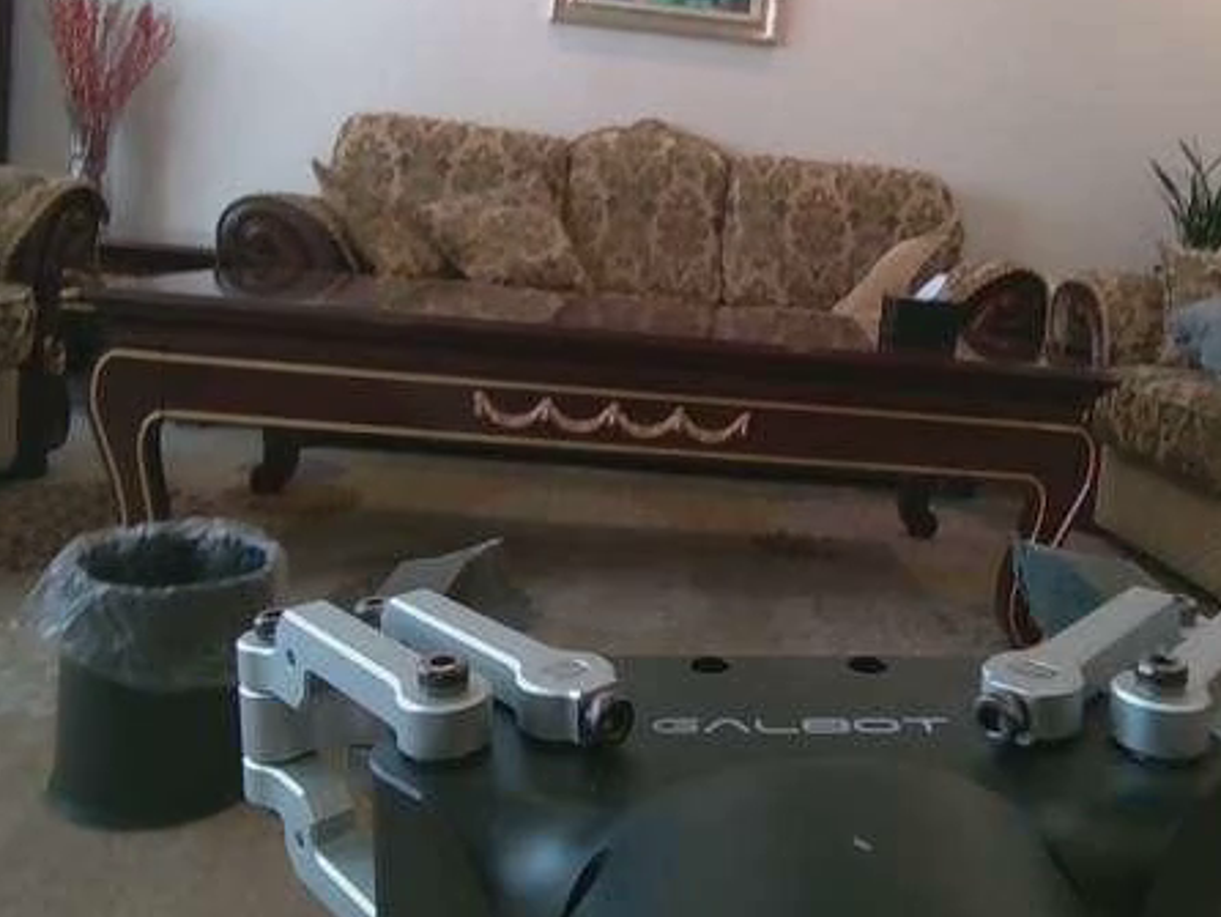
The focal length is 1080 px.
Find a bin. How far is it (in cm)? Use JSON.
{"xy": [157, 650], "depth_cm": 108.1}
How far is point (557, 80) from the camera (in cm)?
373.8
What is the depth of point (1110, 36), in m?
3.88
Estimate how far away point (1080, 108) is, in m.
3.88
